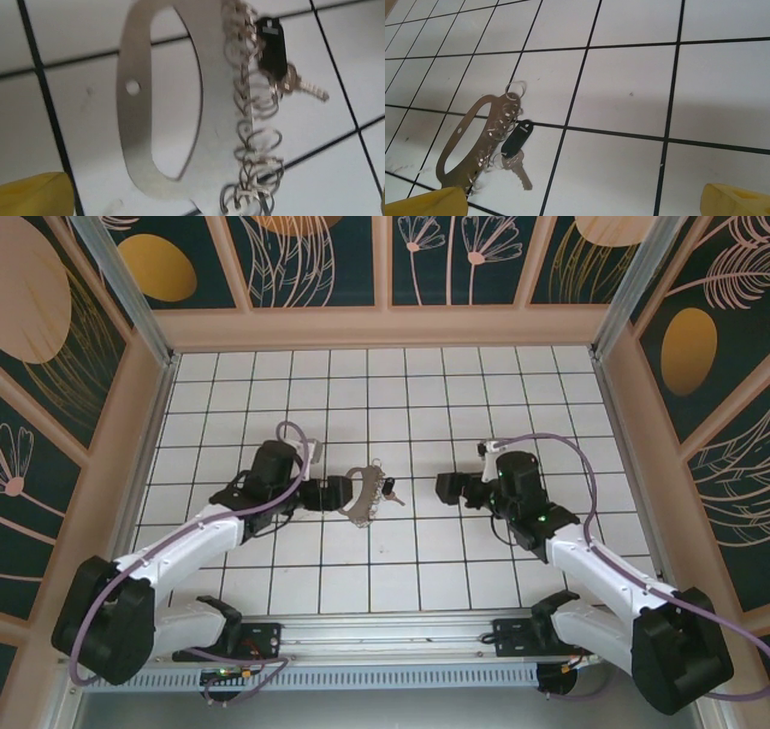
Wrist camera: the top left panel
[INFO] the keys seen at x=301, y=85 depth from viewpoint: 9.7 in
[INFO] the black tag seen at x=271, y=49 range from camera: 9.4 in
[INFO] the black tag seen at x=271, y=49 side relative to gripper (left/right): right
